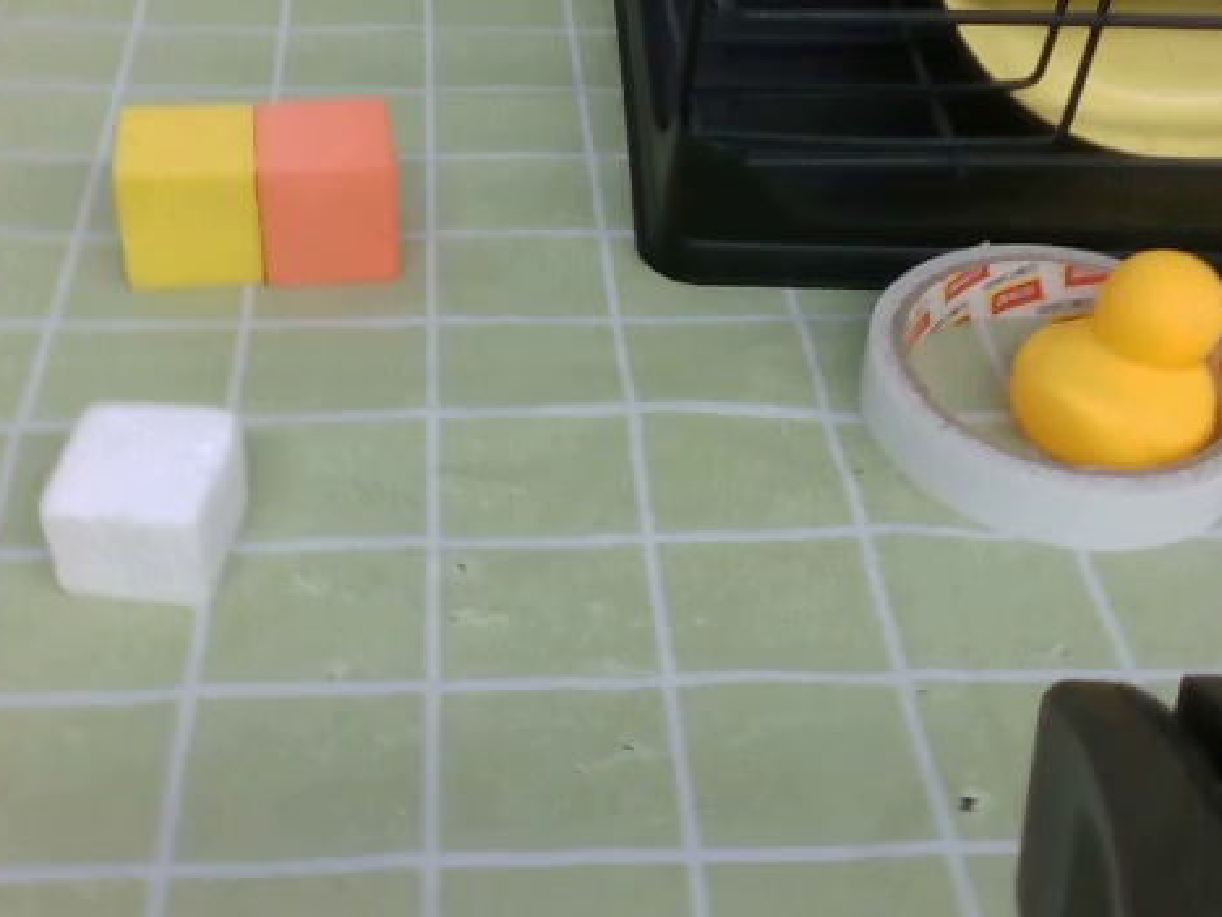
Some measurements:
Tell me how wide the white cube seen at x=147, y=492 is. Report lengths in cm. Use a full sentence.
A gripper closing on the white cube seen at x=147, y=492 needs an opening of about 4.1cm.
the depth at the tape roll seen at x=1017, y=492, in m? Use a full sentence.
In this image, the depth of the tape roll seen at x=1017, y=492 is roughly 0.322m.
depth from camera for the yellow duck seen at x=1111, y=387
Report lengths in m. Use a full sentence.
From where the picture was taken, the yellow duck seen at x=1111, y=387 is about 0.334m away.
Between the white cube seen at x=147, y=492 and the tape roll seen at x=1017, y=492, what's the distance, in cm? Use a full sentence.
distance from the white cube seen at x=147, y=492 to the tape roll seen at x=1017, y=492 is roughly 17.2cm
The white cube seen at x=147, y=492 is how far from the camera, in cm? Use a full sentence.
Looking through the camera, the white cube seen at x=147, y=492 is about 29.6cm away.
